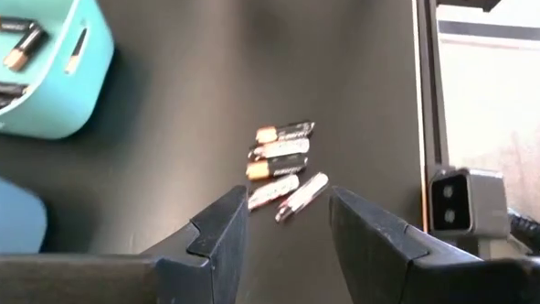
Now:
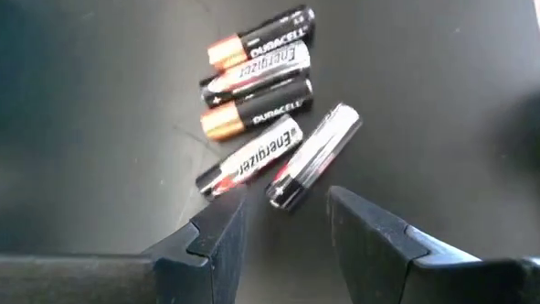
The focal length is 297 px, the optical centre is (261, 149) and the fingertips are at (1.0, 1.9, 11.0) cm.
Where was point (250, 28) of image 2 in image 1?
[281, 125]
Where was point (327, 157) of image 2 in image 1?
[309, 199]
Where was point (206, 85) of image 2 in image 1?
[253, 149]
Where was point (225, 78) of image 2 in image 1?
[263, 148]
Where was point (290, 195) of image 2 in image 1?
[286, 213]
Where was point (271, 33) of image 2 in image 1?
[292, 130]
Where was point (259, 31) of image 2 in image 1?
[285, 128]
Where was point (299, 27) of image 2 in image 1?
[306, 130]
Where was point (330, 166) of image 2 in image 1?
[309, 204]
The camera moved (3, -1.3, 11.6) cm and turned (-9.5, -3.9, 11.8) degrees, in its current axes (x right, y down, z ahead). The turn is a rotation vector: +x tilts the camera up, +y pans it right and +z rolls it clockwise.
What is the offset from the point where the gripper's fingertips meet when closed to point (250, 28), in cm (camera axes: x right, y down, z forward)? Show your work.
Same point in image 1: (281, 125)
Lens distortion: small
With the camera's turn undone = (281, 125) rotated by (9.5, 3.9, -11.8) degrees = (291, 68)
Disparity in x = 291 − 250 = 41 px
Pixels from centre = 291 − 261 = 30 px
Depth = (focal length × move right − pixels from centre × move ahead) / disparity = (297 × 3 − 30 × 11.6) / 41 = (891 − 348) / 41 = 543 / 41 = 13.2 cm
Right of the camera = (x − centre x) × depth / focal length = (250 − 261) × 13.2 / 297 = -0.5 cm
Down from the camera = (y − centre y) × depth / focal length = (28 − 149) × 13.2 / 297 = -5.4 cm
From the fingertips = (right, down, depth) − fingertips = (-0.5, -5.4, 13.2) − (1.0, 1.9, 11.0) = (-1.5, -7.3, 2.2) cm
If I closed now, would that point be between the fingertips? no
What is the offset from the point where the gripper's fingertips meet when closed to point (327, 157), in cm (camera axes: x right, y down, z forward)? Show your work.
Same point in image 1: (309, 199)
Lens distortion: small
With the camera's turn undone = (309, 199) rotated by (9.5, 3.9, -11.8) degrees = (333, 137)
Disparity in y = 137 − 157 = -20 px
Pixels from centre = 137 − 149 = -12 px
Depth = (focal length × move down − pixels from centre × move ahead) / disparity = (297 × (-1.3) − (-12) × 11.6) / (-20) = (-386.1 − (-139.2)) / (-20) = -246.9 / (-20) = 12.3 cm
Right of the camera = (x − centre x) × depth / focal length = (327 − 261) × 12.3 / 297 = 2.7 cm
Down from the camera = (y − centre y) × depth / focal length = (157 − 149) × 12.3 / 297 = 0.3 cm
From the fingertips = (right, down, depth) − fingertips = (2.7, 0.3, 12.3) − (1.0, 1.9, 11.0) = (1.7, -1.6, 1.3) cm
If I closed now, would that point be between the fingertips? no
